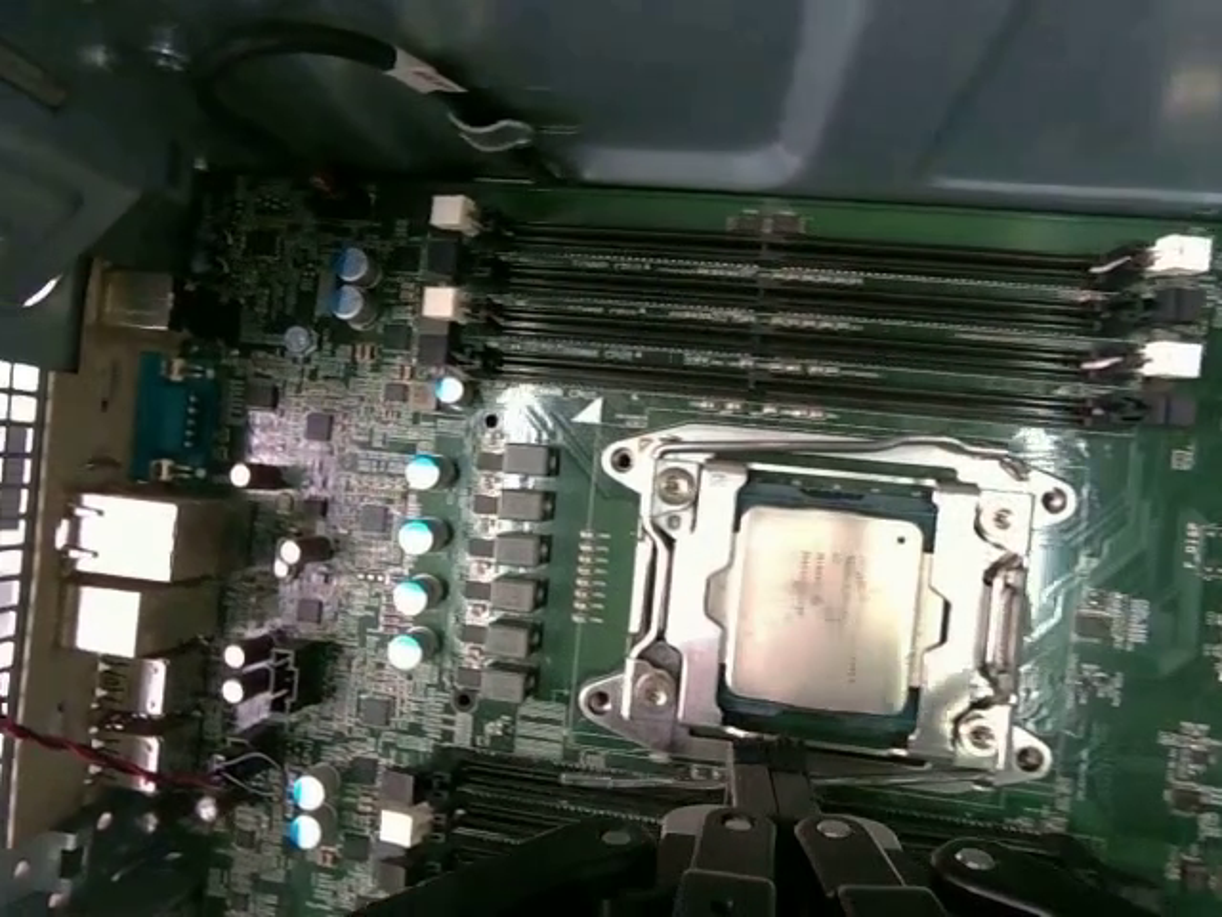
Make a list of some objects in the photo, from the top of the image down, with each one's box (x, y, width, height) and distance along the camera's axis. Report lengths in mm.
black cable: [191, 21, 365, 157]; 123 mm
green motherboard: [134, 180, 1088, 735]; 172 mm
black RAM slot: [510, 227, 584, 58]; 170 mm
cylindrical capacitor: [334, 246, 48, 41]; 175 mm
cylindrical capacitor: [330, 285, 48, 44]; 175 mm
black RAM slot: [500, 315, 586, 67]; 169 mm
cylindrical capacitor: [283, 325, 36, 34]; 183 mm
black RAM slot: [485, 353, 655, 73]; 177 mm
cylindrical capacitor: [433, 374, 41, 33]; 172 mm
cylindrical capacitor: [405, 455, 51, 36]; 172 mm
cylindrical capacitor: [229, 462, 59, 29]; 174 mm
cylindrical capacitor: [397, 518, 54, 38]; 172 mm
cylindrical capacitor: [277, 535, 57, 30]; 176 mm
cylindrical capacitor: [391, 573, 54, 44]; 172 mm
cylindrical capacitor: [388, 627, 51, 45]; 172 mm
cylindrical capacitor: [221, 632, 56, 39]; 178 mm
cylindrical capacitor: [221, 667, 52, 38]; 174 mm
red wire: [0, 716, 218, 73]; 149 mm
cylindrical capacitor: [290, 764, 50, 48]; 175 mm
cylindrical capacitor: [288, 806, 50, 46]; 176 mm

